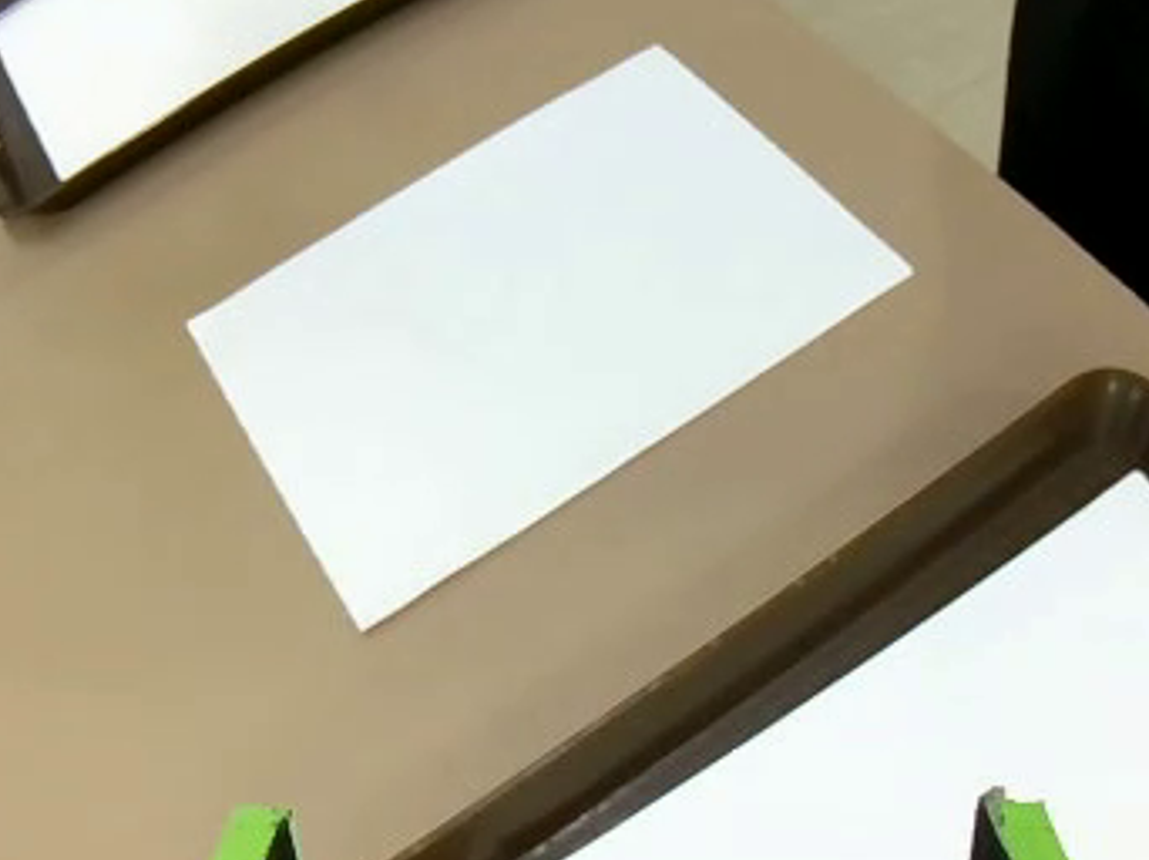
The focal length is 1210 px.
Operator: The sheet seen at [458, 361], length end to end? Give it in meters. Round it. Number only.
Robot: 0.29
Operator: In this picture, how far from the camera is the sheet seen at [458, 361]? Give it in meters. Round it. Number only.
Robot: 0.56
